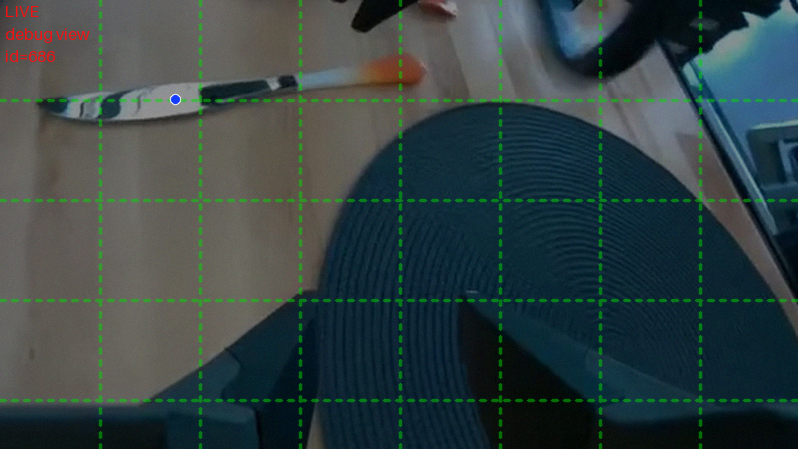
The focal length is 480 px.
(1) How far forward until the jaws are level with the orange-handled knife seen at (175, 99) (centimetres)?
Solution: 16.7
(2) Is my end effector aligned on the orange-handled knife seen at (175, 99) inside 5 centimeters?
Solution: No.
